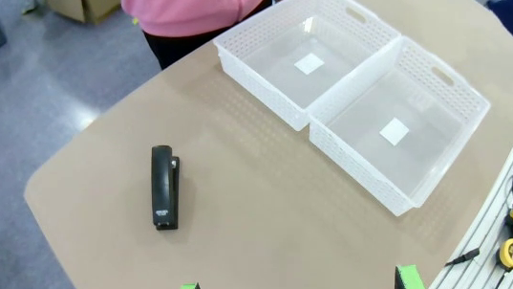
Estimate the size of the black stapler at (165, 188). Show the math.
Actual size ≈ 11.9 cm
Edge pixels: (165, 145), (165, 229)
Size in pixels = 229 − 145 = 84 px
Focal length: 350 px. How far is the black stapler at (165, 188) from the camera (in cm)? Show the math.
Depth = focal length × actual size ÷ size in pixels = 350 × 11.9 ÷ 84 = 49.6 cm
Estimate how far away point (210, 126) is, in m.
0.570
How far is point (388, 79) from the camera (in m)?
0.635
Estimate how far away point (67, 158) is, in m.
0.533
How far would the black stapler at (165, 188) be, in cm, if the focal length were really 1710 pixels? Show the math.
Depth = focal length × actual size ÷ size in pixels = 1710 × 11.9 ÷ 84 = 242.2 cm
